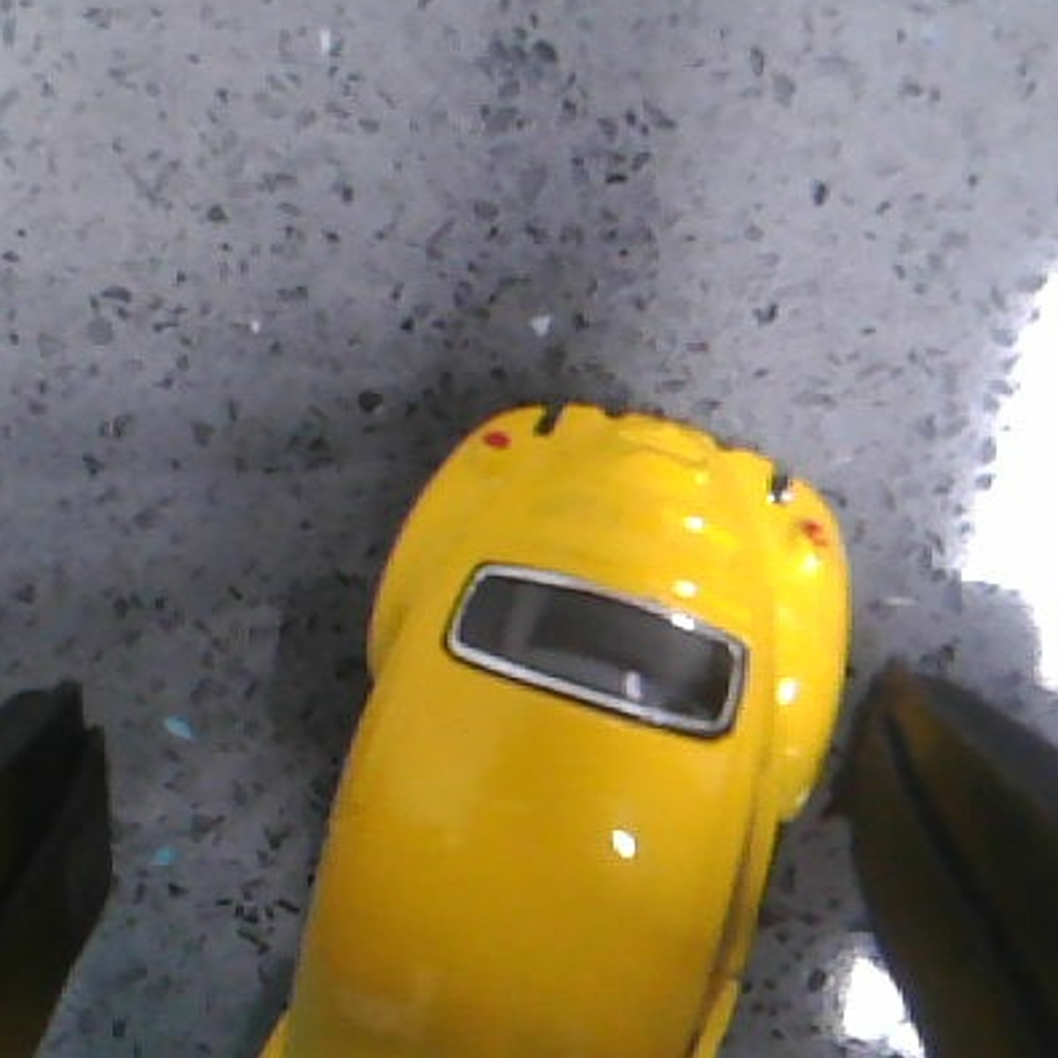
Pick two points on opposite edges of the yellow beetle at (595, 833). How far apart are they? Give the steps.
True span ≈ 3.9 cm
Opposite edges: (347, 764), (765, 881)
Apparent span = √((765 − 347)² + (881 − 764)²) = 434 px
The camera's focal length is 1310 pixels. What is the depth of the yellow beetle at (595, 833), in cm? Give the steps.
Depth = focal length × true span / apparent span = 1310 × 3.9 / 434 = 11.8 cm
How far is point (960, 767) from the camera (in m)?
0.096
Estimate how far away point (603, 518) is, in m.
0.120
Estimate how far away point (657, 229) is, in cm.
14.4
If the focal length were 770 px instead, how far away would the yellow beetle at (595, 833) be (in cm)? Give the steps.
Depth = focal length × true span / apparent span = 770 × 3.9 / 434 = 6.9 cm
